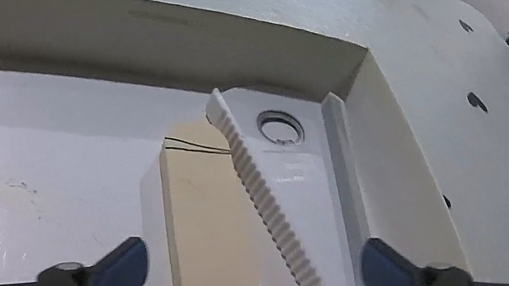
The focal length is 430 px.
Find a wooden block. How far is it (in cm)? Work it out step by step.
Location: (206, 204)
Opposite edges: (169, 251), (251, 238)
Size in the image = √((251 − 169)² + (251 − 238)²) = 83 px
Actual size ≈ 3.7 cm
Depth = focal length × actual size / size in the image = 430 × 3.7 / 83 = 19.2 cm
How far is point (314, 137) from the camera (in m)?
0.259
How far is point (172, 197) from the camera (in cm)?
18.5
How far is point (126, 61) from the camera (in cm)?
23.5
